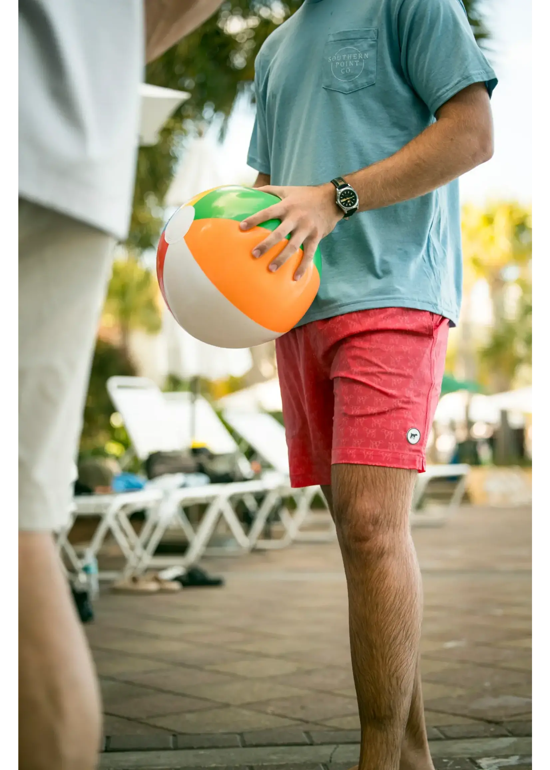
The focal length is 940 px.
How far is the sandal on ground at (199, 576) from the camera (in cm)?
632.8
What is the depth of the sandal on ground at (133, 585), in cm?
609.4
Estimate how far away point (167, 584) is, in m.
6.18
